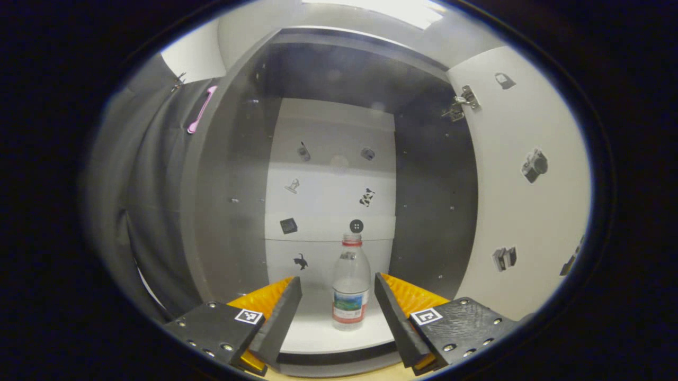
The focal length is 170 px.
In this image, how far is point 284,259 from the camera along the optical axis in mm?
390

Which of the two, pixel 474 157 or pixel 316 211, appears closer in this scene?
pixel 474 157

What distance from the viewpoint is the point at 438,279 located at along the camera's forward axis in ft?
0.85

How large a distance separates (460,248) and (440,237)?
5.8 centimetres

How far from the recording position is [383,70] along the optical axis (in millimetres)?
247

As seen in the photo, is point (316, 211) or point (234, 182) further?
point (316, 211)

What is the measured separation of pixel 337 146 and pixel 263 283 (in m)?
0.44

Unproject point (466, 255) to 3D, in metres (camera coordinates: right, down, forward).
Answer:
(0.219, 0.120, 0.209)

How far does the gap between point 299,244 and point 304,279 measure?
0.383ft

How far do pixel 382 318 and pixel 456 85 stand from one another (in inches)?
22.40

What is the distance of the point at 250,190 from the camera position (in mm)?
266

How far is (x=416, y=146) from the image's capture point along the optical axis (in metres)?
0.38

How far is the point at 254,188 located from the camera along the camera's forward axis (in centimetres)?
28.6

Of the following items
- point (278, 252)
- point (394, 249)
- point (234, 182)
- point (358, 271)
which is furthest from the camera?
point (394, 249)

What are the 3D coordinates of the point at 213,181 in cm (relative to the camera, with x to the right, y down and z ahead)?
(-12.0, -1.3, 13.1)

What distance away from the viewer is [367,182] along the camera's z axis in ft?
1.50

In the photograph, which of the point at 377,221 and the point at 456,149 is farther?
the point at 377,221

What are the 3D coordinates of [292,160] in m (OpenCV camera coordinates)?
(-0.118, -0.095, 0.416)

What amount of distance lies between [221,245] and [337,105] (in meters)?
0.50

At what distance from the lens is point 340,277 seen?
22.5 cm

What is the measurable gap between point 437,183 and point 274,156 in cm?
39.2

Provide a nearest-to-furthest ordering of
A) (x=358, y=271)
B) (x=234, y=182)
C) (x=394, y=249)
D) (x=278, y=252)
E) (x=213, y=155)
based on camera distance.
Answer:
(x=213, y=155) < (x=234, y=182) < (x=358, y=271) < (x=278, y=252) < (x=394, y=249)

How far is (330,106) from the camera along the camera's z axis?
44.8 centimetres
